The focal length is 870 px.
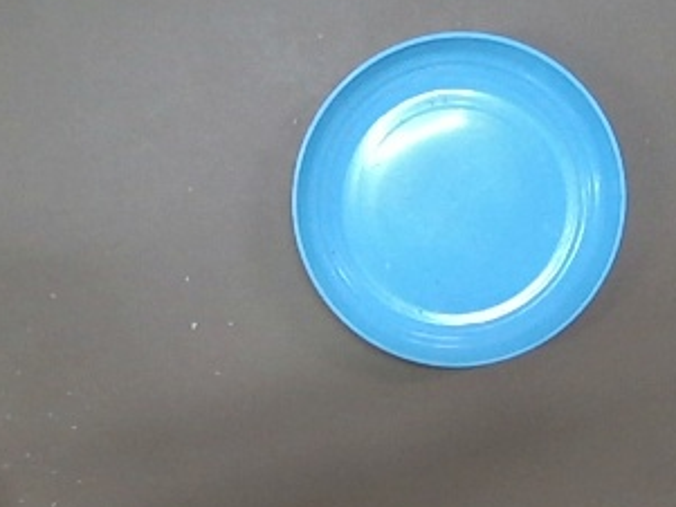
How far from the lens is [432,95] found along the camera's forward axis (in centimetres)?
52.8

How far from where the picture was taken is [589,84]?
53.8 centimetres

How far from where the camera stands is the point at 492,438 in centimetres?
55.2

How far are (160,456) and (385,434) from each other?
0.145 m

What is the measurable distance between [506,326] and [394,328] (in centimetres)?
6.9

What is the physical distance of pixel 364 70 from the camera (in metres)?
0.515

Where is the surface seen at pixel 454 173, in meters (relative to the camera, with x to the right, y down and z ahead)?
(0.071, -0.048, 0.533)

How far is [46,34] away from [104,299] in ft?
0.544

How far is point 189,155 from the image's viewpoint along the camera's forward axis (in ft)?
1.777

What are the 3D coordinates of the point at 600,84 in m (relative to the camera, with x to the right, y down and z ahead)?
(0.161, -0.104, 0.538)

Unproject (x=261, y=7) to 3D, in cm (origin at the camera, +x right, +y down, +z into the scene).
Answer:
(-4.6, -14.9, 53.6)

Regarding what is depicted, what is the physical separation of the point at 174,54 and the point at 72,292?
16.1 centimetres

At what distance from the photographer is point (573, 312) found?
0.527 m

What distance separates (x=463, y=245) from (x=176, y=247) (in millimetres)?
178

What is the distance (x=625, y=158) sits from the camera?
1.775 ft

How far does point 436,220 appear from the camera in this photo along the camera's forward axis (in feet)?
1.758

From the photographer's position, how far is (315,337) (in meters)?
0.549

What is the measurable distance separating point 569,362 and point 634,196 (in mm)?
111
